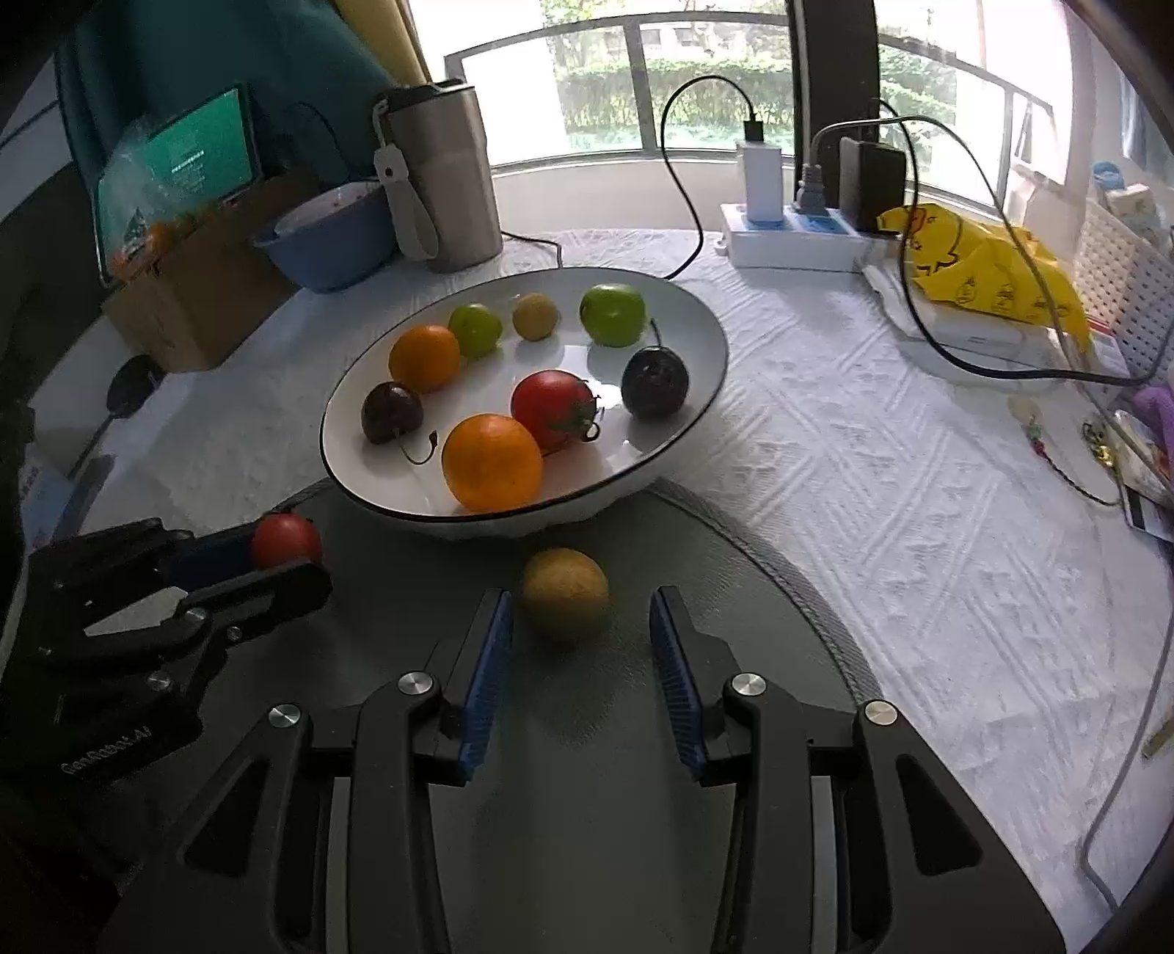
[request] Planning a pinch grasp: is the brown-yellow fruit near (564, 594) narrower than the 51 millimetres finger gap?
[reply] Yes
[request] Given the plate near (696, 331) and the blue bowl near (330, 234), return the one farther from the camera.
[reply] In terms of distance to the camera, between the plate near (696, 331) and the blue bowl near (330, 234) the larger belongs to the blue bowl.
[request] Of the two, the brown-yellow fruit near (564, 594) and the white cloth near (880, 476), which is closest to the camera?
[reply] Of the brown-yellow fruit near (564, 594) and the white cloth near (880, 476), the shallower in depth is the brown-yellow fruit.
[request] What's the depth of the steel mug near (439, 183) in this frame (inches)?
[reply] The distance between the lens and the steel mug near (439, 183) is 10.8 inches.
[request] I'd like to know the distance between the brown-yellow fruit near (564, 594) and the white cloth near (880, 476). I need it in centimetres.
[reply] Going straight from the brown-yellow fruit near (564, 594) to the white cloth near (880, 476) covers 12.9 centimetres.
